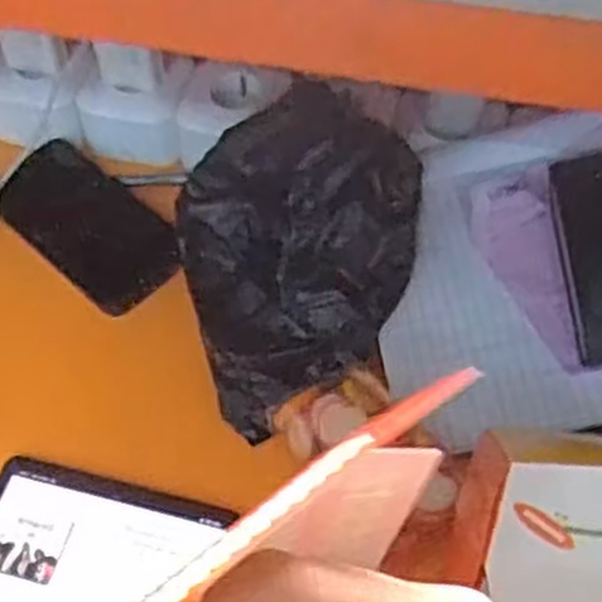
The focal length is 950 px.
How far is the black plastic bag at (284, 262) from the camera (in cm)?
63.3
